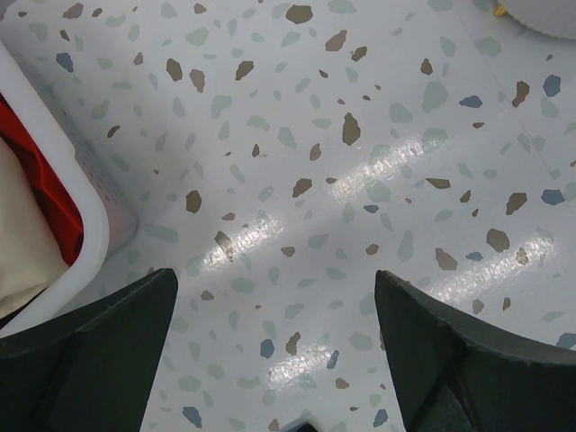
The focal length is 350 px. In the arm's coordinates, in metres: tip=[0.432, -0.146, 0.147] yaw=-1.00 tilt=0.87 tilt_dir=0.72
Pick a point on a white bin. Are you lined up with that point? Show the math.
White bin: pixel (103, 209)
Spot straight below the gripper: (309, 252)
Error right in the picture ≈ -0.103 m
Error up in the picture ≈ 0.030 m
Picture right, in the arm's axes = (cos(yaw), sin(yaw)) = (cos(-1.00), sin(-1.00)) = (0.540, -0.841)
Picture up, in the arm's axes = (-sin(yaw), cos(yaw)) = (0.841, 0.540)
Move = error right · picture right + error up · picture up = -0.103 · (0.540, -0.841) + 0.030 · (0.841, 0.540) = (-0.030, 0.103) m
Target = tip + move = (0.432, -0.146) + (-0.030, 0.103) = (0.402, -0.043) m
Distance to move = √((-0.030)² + 0.103²) = 0.107 m
Lined up (within 0.02 m)? 0.107 ≥ 0.02, so no
